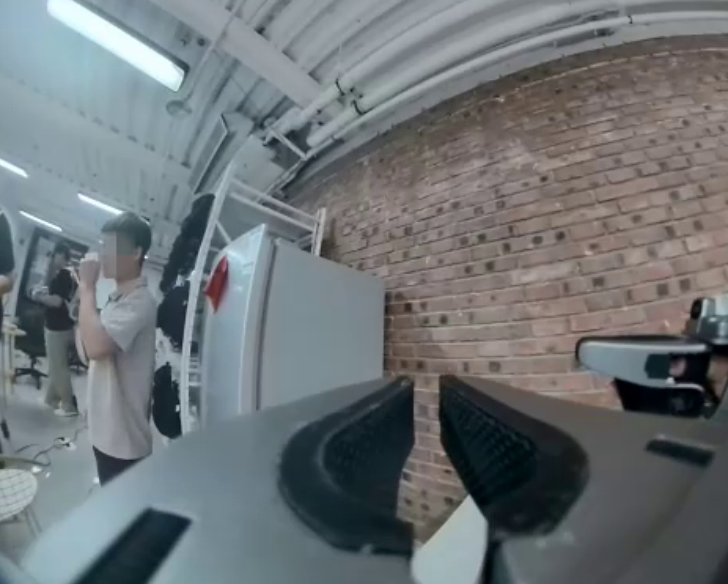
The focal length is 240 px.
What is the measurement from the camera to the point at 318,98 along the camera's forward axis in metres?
1.17

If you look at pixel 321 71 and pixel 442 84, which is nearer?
pixel 442 84

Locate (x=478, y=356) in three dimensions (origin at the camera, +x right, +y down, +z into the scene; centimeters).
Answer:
(38.5, 23.6, 75.5)

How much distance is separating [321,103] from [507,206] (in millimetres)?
1232

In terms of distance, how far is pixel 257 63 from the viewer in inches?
43.08

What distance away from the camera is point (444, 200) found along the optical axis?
95.6cm

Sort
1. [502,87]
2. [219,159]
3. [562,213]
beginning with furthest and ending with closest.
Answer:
[219,159]
[502,87]
[562,213]

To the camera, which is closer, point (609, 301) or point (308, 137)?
point (609, 301)

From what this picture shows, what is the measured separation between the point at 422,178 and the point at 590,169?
2.499ft

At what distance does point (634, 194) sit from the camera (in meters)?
0.41

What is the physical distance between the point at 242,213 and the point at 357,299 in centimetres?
88.6

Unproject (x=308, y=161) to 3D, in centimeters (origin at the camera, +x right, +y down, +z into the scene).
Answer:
(-55.8, -118.9, 204.0)

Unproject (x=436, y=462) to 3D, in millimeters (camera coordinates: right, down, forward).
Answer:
(238, 654, 794)

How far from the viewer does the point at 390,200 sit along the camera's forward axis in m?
1.19

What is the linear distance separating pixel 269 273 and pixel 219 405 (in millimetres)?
415

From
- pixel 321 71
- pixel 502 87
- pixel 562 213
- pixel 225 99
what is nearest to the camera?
pixel 562 213

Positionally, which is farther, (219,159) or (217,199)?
(219,159)

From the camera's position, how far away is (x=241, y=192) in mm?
1175

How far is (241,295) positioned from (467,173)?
38.19 inches

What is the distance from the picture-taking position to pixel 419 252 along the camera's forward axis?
3.300 feet

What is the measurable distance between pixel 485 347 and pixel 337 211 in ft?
3.98

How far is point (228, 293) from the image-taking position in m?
0.71

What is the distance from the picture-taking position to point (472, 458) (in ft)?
0.26
